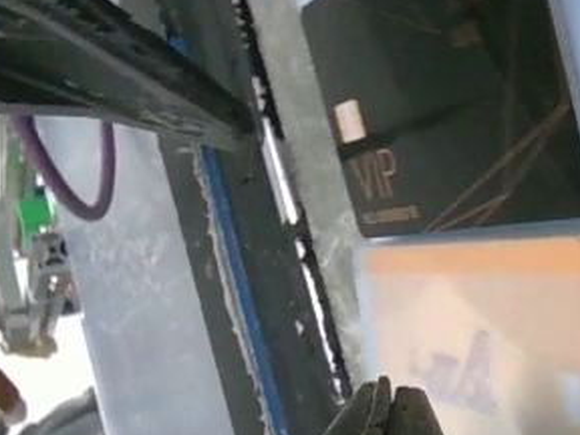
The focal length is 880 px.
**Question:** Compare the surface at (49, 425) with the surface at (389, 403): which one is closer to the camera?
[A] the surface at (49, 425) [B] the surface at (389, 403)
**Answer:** [B] the surface at (389, 403)

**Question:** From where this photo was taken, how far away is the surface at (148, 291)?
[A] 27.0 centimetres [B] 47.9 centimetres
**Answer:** [B] 47.9 centimetres

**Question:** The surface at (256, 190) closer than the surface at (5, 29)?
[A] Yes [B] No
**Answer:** [B] No

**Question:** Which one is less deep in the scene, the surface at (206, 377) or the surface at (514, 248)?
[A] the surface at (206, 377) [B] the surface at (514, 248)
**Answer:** [B] the surface at (514, 248)

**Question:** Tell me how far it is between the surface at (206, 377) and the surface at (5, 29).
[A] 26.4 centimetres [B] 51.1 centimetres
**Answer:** [A] 26.4 centimetres

